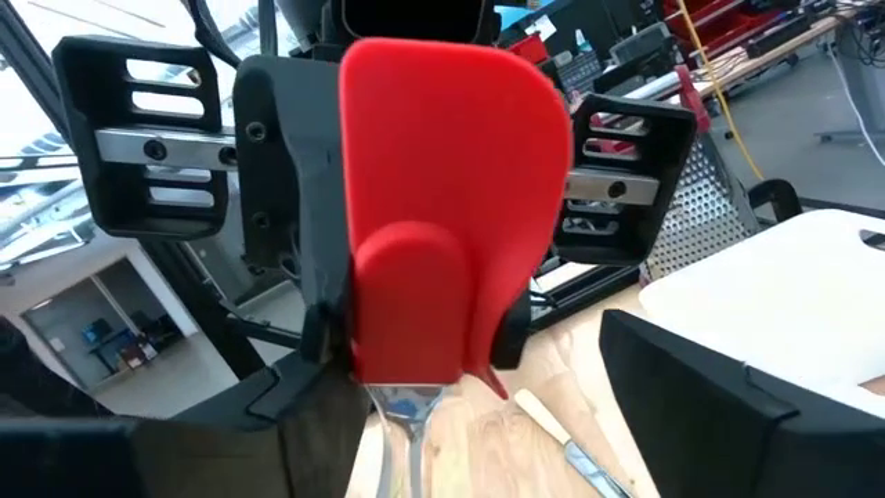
- sideways offset of the cream-handled knife seen at <595, 476> from fingertips (mm): right: 120
- the cream-handled knife seen at <595, 476> offset above or below gripper aim (wrist camera) (mm): down: 261
- tool tip to the cream-handled knife seen at <595, 476> along axis (mm): 197
